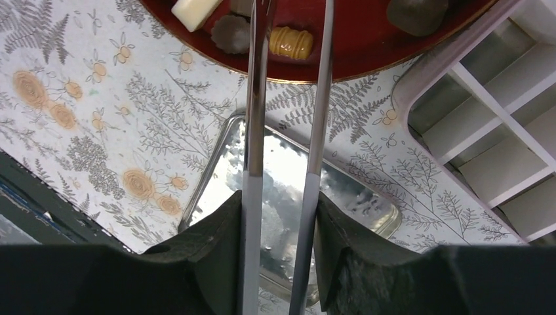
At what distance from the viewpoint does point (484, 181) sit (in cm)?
19.8

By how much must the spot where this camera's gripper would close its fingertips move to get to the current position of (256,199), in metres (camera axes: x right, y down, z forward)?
(-0.009, -0.002, -0.030)

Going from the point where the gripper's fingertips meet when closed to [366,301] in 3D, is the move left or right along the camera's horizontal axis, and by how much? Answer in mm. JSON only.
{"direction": "right", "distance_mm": 18}

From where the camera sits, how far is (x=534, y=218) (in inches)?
7.73

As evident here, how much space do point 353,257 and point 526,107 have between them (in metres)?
0.216

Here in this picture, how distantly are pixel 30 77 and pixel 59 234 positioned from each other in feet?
0.730

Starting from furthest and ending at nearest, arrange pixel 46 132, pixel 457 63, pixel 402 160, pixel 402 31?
pixel 46 132
pixel 402 160
pixel 402 31
pixel 457 63

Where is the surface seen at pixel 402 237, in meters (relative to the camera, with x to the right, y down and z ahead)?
(0.119, 0.074, 0.274)

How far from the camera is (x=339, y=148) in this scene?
249 millimetres

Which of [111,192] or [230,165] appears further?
[111,192]

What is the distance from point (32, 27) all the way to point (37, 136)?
126 millimetres

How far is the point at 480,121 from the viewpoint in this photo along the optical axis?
6.78 inches

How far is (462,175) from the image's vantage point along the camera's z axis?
8.63 inches

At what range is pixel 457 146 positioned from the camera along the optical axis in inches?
6.88

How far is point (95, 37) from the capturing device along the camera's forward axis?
25.2cm

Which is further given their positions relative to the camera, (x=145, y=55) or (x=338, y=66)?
(x=145, y=55)

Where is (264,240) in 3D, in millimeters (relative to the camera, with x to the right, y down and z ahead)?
(-18, 88, 313)

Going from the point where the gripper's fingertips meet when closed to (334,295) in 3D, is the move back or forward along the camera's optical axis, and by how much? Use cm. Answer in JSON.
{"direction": "back", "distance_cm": 6.9}

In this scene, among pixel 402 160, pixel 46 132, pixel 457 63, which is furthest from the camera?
pixel 46 132

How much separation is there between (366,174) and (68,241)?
1.368ft

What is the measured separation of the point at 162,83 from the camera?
258mm

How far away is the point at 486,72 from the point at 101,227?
446 millimetres

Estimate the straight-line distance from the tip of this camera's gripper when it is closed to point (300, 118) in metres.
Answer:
0.111

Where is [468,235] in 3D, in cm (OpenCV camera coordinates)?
(17.3, 6.9, 25.8)

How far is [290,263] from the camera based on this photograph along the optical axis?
12.63 inches

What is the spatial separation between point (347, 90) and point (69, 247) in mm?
216
